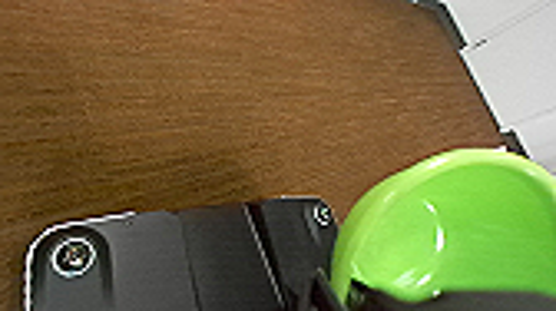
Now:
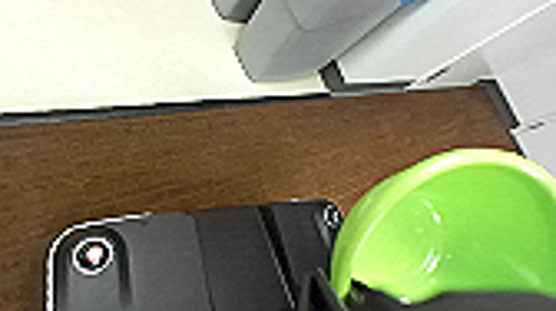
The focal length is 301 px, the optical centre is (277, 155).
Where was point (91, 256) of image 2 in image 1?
[71, 258]
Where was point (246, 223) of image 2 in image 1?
[235, 221]
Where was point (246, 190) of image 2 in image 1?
[235, 188]
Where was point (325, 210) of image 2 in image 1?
[316, 207]
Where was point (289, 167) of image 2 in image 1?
[279, 164]
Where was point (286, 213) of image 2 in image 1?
[275, 211]
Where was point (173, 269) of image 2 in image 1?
[158, 270]
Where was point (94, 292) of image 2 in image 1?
[74, 296]
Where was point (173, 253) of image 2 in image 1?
[159, 253]
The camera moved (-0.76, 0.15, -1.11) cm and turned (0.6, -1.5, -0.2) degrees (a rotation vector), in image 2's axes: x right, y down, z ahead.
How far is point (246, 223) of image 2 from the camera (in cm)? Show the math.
Match in image 1: (235, 221)
Lens distortion: small
Without the rotation = (235, 221) rotated by (-0.6, 1.5, 0.2) degrees = (243, 224)
Parallax in x = 243 − 246 = -3 px, too small to triangulate
Depth ≈ 71.5 cm
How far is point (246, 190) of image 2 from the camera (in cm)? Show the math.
Match in image 1: (235, 188)
Lens distortion: small
Without the rotation = (235, 188) rotated by (-0.6, 1.5, 0.2) degrees = (243, 191)
Parallax in x = 243 − 246 = -3 px, too small to triangulate
Depth ≈ 92.3 cm
